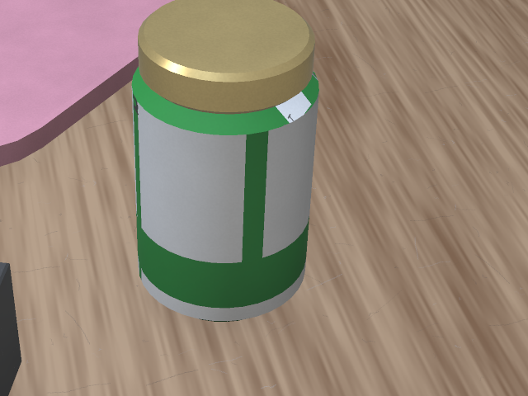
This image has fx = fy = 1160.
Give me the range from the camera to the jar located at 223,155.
roughly 37.0 cm
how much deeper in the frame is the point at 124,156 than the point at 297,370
roughly 9.9 cm
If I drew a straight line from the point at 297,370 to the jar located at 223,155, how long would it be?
roughly 8.4 cm
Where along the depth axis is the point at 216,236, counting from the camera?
roughly 39.0 cm
